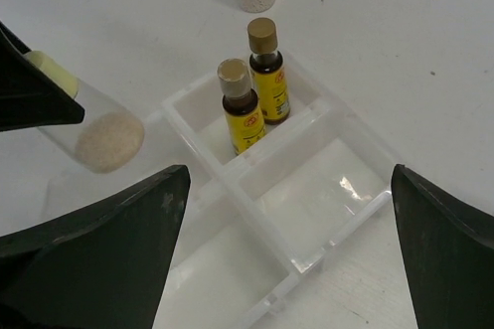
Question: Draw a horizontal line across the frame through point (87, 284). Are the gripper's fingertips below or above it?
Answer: In the frame, the gripper's fingertips are above point (87, 284).

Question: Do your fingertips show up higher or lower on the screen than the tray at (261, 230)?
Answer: In the shot, the fingertips appear higher than the tray at (261, 230).

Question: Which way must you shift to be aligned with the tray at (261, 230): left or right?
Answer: For the tray at (261, 230), it's left.

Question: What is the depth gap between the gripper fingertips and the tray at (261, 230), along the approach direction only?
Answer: About 74 millimetres.

